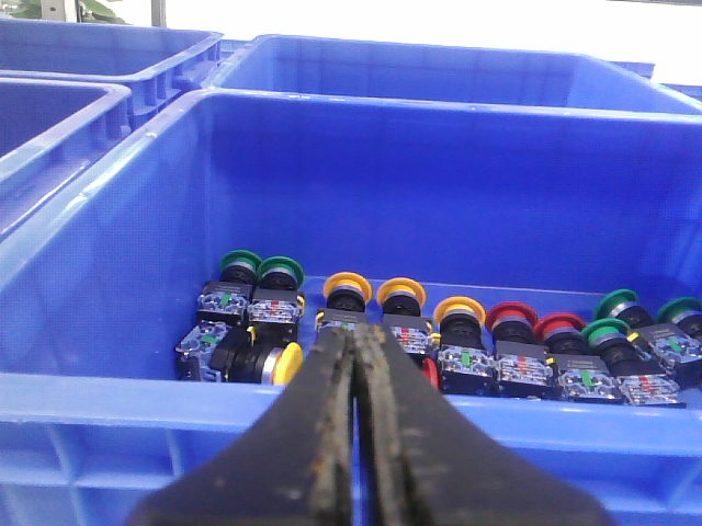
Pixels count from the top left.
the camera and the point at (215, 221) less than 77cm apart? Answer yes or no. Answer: yes
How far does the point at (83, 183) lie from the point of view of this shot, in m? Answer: Depth: 0.240m.
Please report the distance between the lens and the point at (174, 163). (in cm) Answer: About 33.3cm.
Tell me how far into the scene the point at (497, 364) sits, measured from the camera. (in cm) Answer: 35.3cm or so.
